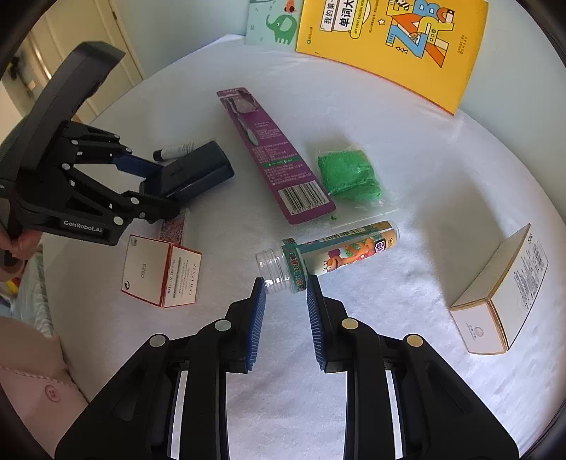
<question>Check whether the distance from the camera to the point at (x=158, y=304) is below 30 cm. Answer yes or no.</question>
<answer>yes</answer>
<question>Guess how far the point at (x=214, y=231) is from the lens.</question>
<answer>17.4 cm</answer>
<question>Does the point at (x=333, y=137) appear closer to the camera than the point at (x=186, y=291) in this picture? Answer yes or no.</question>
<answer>no</answer>
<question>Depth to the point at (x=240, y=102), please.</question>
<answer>22.1 cm</answer>
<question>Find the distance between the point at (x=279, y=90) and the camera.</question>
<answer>26.0 cm</answer>
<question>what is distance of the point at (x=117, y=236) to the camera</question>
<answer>10.5 cm</answer>
